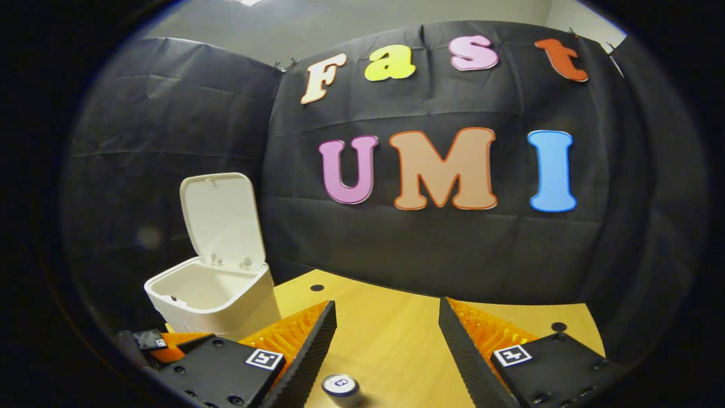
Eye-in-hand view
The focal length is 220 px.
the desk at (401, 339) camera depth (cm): 44
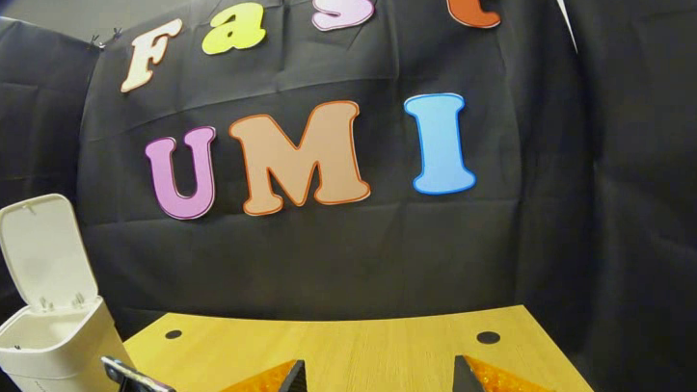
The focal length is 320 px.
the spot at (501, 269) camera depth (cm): 74
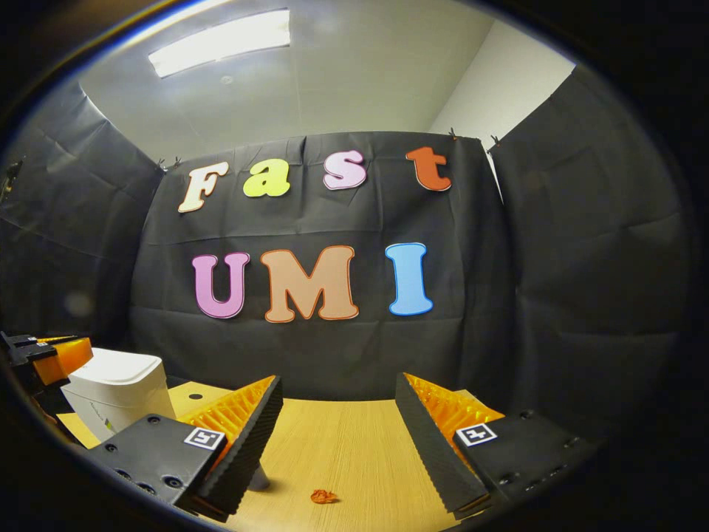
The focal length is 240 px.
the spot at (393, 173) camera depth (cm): 110
